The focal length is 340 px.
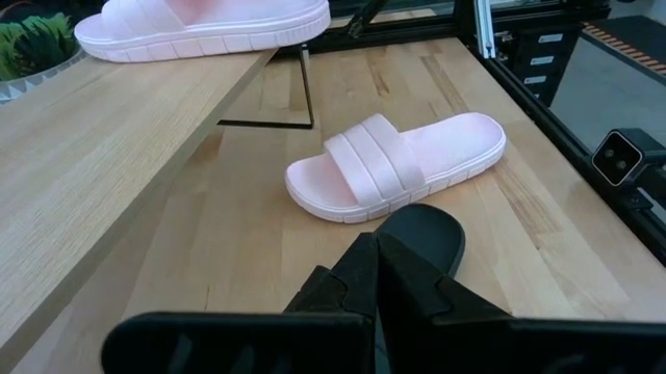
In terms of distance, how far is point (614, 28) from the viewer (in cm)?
237.8

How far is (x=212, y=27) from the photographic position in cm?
30.2

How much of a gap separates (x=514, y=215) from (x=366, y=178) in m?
0.155

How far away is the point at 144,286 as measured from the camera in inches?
12.47

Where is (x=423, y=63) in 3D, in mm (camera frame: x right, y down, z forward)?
(156, -227, 599)

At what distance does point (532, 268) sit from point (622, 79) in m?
2.262

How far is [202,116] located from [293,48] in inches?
19.25

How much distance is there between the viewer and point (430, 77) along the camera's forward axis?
562mm

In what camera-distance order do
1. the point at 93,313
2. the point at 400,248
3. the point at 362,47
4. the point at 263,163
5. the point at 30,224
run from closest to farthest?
the point at 400,248 → the point at 30,224 → the point at 93,313 → the point at 263,163 → the point at 362,47

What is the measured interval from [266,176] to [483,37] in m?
0.471

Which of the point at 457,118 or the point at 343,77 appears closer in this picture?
the point at 457,118

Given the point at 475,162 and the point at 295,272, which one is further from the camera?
the point at 475,162

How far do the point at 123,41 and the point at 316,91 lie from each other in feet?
0.979

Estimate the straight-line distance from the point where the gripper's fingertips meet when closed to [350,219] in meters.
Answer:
0.231

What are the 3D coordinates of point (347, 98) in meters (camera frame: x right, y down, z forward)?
(0.018, -0.147, 0.533)

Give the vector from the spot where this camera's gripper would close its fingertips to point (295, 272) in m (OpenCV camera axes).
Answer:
(-0.048, 0.057, 0.205)

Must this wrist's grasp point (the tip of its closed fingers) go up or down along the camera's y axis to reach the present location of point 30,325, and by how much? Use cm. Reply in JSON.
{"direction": "down", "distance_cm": 3.8}

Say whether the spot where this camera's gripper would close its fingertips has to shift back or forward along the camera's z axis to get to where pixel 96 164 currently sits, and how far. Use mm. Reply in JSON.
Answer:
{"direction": "forward", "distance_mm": 103}

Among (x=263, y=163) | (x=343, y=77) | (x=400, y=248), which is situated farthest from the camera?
(x=343, y=77)

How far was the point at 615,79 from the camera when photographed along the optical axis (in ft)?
6.201

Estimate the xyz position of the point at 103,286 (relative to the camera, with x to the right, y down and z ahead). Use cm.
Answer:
(-22.3, 9.1, 32.0)

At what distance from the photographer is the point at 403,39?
2.190 feet

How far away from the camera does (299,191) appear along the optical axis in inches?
13.71

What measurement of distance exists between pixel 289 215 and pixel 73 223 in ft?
0.686

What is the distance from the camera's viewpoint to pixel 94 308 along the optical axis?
11.99 inches

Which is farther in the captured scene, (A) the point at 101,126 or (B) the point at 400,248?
(A) the point at 101,126

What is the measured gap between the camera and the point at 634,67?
1.967 metres
